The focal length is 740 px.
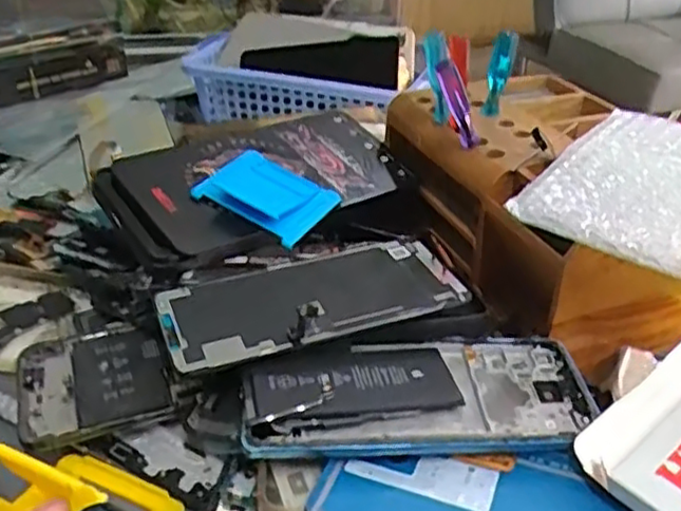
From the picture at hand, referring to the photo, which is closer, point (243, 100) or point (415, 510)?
point (415, 510)

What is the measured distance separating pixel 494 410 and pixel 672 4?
2.607m

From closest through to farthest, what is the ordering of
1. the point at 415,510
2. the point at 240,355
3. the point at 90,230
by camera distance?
the point at 415,510 < the point at 240,355 < the point at 90,230

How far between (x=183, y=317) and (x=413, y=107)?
215 millimetres

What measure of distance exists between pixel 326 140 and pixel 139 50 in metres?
0.393

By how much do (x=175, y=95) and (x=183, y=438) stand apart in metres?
0.439

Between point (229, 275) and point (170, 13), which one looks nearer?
point (229, 275)

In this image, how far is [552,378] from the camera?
360mm

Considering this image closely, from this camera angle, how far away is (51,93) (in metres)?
0.694

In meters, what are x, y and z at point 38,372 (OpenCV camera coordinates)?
(-0.158, 0.061, 0.394)

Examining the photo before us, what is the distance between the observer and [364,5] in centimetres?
77.4

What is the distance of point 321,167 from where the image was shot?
0.478 metres

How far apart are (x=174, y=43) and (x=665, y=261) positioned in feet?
2.207

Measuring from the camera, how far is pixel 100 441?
0.361 m

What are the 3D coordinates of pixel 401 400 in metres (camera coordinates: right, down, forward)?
(0.028, 0.067, 0.339)

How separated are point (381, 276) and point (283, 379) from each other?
8.3cm

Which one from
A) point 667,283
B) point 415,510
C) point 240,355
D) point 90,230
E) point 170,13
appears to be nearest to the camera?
point 415,510

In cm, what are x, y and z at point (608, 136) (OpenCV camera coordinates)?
(14.9, -6.6, 40.3)

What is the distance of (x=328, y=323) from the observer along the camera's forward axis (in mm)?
358

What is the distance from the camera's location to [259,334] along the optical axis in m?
0.350

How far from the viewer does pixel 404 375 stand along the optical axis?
34.9cm

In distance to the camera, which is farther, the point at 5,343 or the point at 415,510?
the point at 5,343

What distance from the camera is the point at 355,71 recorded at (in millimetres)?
640
